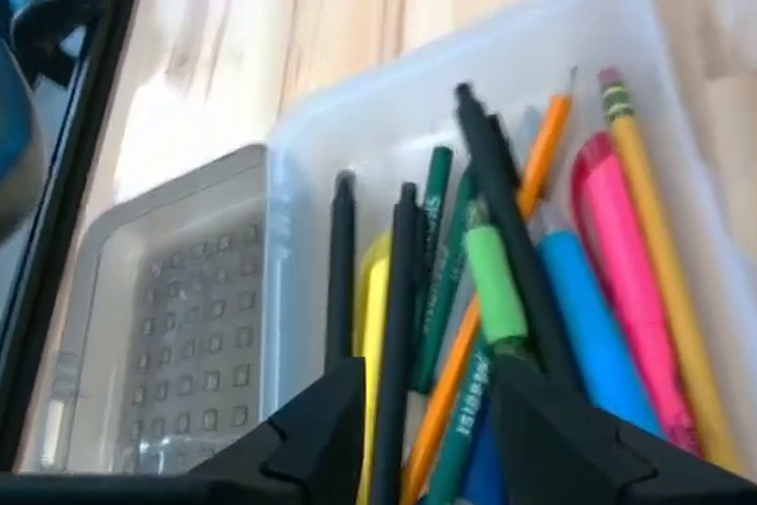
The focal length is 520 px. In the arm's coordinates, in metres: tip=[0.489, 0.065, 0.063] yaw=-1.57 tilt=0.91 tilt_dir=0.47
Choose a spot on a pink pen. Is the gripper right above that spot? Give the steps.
Pink pen: at (600, 198)
Spot straight below the gripper: (515, 425)
Offset right in the picture ≈ 0.037 m
Offset up in the picture ≈ 0.058 m
Picture right, in the arm's axes = (cos(yaw), sin(yaw)) = (cos(-1.57), sin(-1.57)) = (0.001, -1.000)
Picture up, in the arm's axes = (-sin(yaw), cos(yaw)) = (1.000, 0.001)
Move = offset right × picture right + offset up × picture up = 0.037 × (0.001, -1.000) + 0.058 × (1.000, 0.001) = (0.058, -0.037) m
Goal = tip + move = (0.489, 0.065) + (0.058, -0.037) = (0.547, 0.028) m
Length of the move = √(0.058² + (-0.037)²) = 0.069 m
Lined up (within 0.02 m)? 0.069 ≥ 0.02, so no
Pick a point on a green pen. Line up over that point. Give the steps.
Green pen: at (448, 270)
Spot straight below the gripper: (515, 425)
Offset right in the picture ≈ -0.012 m
Offset up in the picture ≈ 0.049 m
Picture right, in the arm's axes = (cos(yaw), sin(yaw)) = (cos(-1.57), sin(-1.57)) = (0.001, -1.000)
Picture up, in the arm's axes = (-sin(yaw), cos(yaw)) = (1.000, 0.001)
Move = offset right × picture right + offset up × picture up = -0.012 × (0.001, -1.000) + 0.049 × (1.000, 0.001) = (0.049, 0.012) m
Goal = tip + move = (0.489, 0.065) + (0.049, 0.012) = (0.538, 0.077) m
Length of the move = √(0.049² + 0.012²) = 0.050 m
Lined up before moving (within 0.02 m)? 0.050 ≥ 0.02, so no
